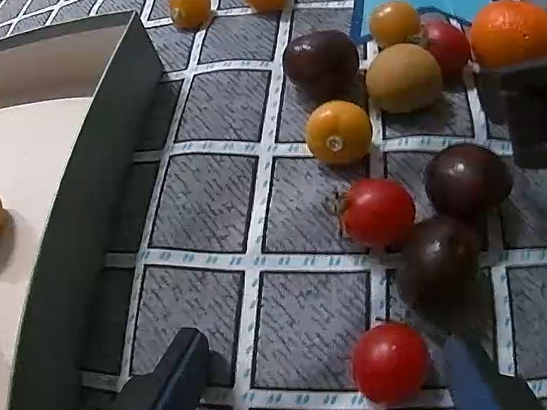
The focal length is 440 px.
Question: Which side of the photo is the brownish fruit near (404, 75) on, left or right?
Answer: right

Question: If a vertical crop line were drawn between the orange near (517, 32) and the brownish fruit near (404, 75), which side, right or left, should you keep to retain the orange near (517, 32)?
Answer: right

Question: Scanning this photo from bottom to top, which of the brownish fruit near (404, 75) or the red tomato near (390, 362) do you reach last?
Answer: the brownish fruit

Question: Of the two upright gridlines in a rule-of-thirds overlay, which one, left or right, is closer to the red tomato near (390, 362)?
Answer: right

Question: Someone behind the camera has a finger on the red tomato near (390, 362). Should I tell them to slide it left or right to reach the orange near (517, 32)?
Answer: right

